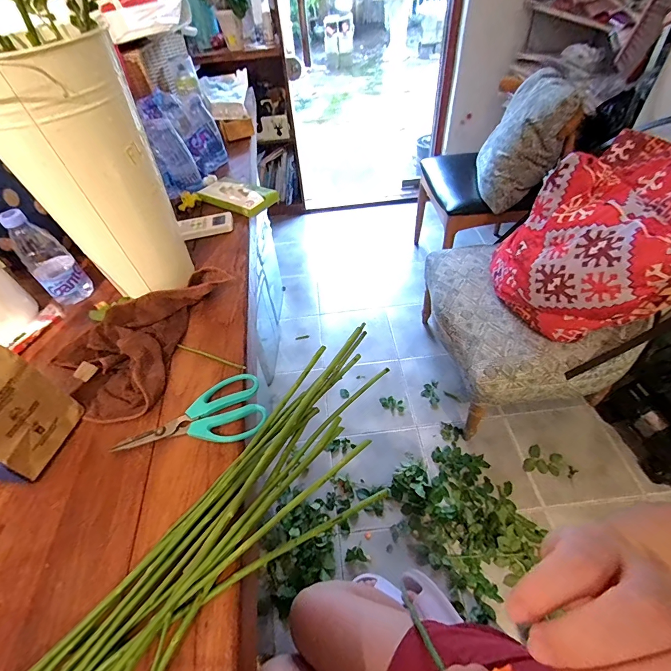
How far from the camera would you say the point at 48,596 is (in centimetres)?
34.8

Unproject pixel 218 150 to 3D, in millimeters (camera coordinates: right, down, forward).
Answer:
(-301, -478, 945)

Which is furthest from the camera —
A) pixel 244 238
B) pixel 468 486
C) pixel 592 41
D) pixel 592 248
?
pixel 592 41

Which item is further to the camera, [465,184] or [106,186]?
[465,184]

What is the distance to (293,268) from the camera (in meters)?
1.990

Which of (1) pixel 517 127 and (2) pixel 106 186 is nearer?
(2) pixel 106 186

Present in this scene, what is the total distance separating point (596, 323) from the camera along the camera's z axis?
34.63 inches

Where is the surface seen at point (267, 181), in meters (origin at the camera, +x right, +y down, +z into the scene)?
(-0.390, -0.879, 2.080)

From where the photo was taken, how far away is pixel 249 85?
1483 mm

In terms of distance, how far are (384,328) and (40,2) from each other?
4.172 ft

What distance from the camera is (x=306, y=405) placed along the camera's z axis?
437 mm

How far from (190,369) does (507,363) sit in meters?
0.782

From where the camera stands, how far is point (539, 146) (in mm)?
1141

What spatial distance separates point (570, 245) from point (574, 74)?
3.104 feet

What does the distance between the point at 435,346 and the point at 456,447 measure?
0.407 m

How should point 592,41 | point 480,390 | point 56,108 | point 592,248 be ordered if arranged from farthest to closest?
point 592,41
point 480,390
point 592,248
point 56,108

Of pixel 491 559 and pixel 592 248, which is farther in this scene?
pixel 491 559

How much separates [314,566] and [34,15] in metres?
1.183

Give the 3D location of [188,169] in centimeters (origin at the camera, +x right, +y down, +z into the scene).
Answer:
(-33.5, -37.8, 82.9)

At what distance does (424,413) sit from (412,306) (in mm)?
508

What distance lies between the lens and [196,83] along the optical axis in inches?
40.26

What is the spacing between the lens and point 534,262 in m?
0.947

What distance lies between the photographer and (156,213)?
0.537m
